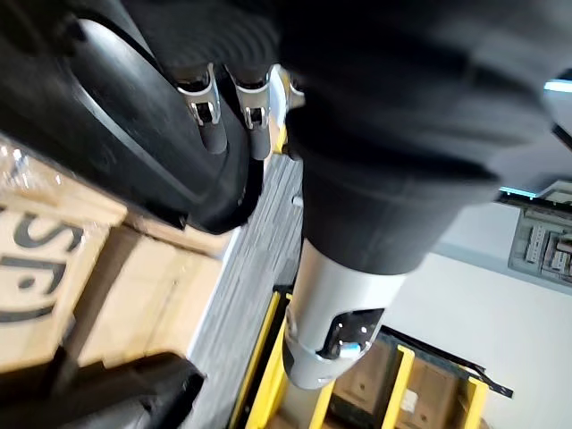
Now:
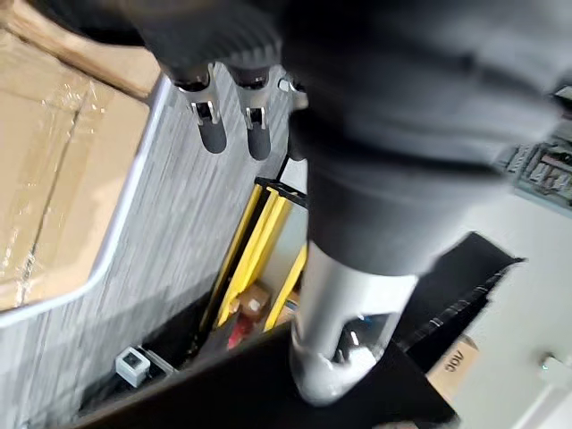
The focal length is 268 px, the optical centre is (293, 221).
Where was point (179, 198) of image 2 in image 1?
[203, 318]
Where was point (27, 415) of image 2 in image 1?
out of view
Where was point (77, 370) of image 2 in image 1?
out of view
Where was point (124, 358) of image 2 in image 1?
out of view
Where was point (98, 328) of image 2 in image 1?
out of view
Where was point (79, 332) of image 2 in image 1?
out of view
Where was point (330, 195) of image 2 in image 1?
on the gripper
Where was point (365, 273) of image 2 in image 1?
on the gripper
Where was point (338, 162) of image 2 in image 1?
on the gripper
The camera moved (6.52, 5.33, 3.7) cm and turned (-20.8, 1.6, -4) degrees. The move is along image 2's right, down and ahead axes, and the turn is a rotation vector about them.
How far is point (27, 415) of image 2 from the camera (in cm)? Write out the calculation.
In image 1: out of view, so can't triangulate
Estimated depth ≈ 90.0 cm
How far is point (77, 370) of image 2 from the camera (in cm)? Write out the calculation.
In image 1: out of view, so can't triangulate
Estimated depth ≈ 104.4 cm
